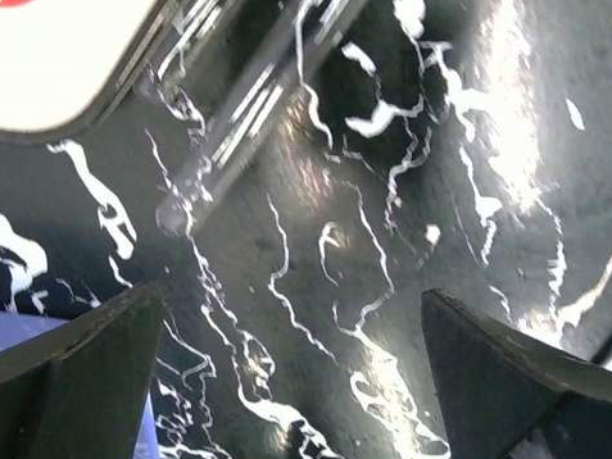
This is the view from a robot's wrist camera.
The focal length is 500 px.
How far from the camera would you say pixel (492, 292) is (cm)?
Roughly 19.2 centimeters.
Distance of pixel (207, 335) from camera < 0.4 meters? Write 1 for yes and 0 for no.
1
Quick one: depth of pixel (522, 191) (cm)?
About 17.0 centimeters from the camera.
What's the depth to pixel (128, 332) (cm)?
It's 11.5 centimeters away.
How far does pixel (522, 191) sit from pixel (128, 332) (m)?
approx 0.132 meters
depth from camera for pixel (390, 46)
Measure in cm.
15.2 centimeters.
